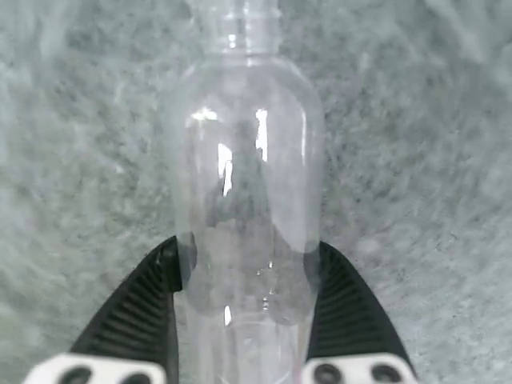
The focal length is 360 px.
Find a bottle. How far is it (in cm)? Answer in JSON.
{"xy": [244, 120], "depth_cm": 10.5}
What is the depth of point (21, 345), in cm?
14.2
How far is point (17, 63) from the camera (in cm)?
10.7
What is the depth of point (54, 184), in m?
0.12
